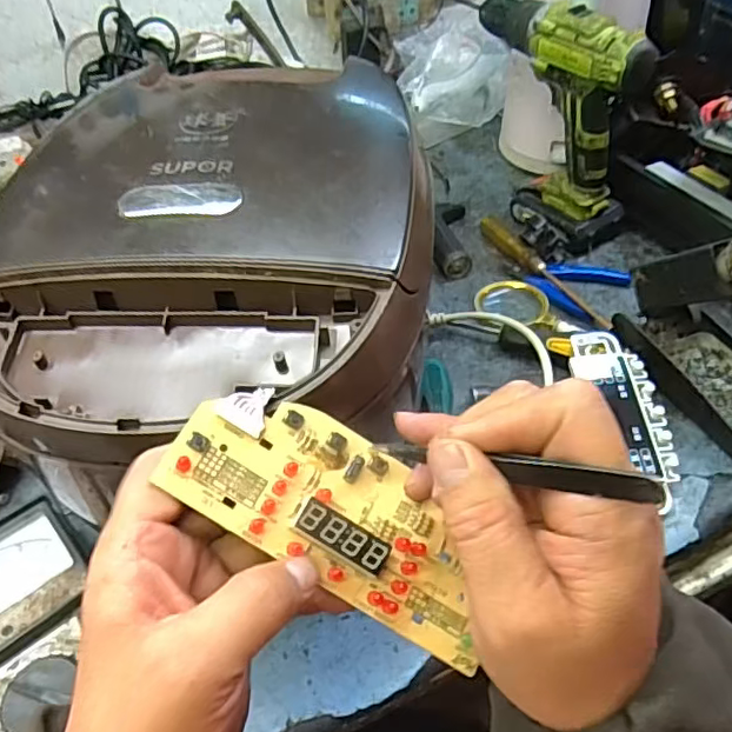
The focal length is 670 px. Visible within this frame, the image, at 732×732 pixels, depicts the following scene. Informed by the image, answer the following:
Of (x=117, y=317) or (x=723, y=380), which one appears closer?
(x=117, y=317)

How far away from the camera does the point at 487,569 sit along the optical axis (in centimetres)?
21.6

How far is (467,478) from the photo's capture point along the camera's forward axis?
8.89 inches

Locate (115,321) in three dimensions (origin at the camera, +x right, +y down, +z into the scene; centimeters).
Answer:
(-12.9, -2.3, 34.2)

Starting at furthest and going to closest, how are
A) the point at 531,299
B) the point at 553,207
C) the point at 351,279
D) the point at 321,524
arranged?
the point at 553,207 → the point at 531,299 → the point at 351,279 → the point at 321,524

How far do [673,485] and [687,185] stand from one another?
0.333 metres

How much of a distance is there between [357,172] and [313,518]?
0.195 meters

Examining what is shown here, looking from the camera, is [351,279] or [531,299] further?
[531,299]

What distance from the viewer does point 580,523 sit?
213 millimetres

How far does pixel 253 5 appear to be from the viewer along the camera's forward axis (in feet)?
2.902

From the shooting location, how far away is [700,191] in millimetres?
662

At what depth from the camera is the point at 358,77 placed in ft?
1.495

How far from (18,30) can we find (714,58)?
828mm

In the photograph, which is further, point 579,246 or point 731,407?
point 579,246

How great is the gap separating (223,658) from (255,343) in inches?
6.07

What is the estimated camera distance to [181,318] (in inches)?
13.20

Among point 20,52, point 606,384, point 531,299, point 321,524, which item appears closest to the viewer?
point 321,524

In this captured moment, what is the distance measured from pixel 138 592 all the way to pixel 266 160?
23.5cm

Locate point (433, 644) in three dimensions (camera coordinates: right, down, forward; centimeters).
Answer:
(2.8, 11.6, 27.8)

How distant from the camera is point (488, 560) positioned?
217mm

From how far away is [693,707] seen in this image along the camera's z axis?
0.730 feet

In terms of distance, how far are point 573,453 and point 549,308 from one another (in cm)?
44.5

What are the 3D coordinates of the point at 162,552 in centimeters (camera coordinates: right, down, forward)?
(-7.7, 7.0, 25.1)
